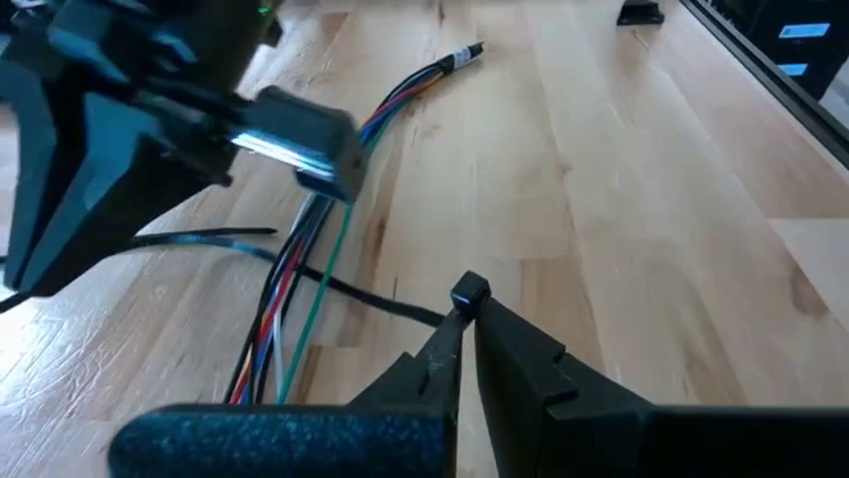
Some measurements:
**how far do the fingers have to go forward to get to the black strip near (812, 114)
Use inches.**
6.6 inches in the pointing direction.

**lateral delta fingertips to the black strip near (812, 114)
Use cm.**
Looks like 21.8 centimetres right.

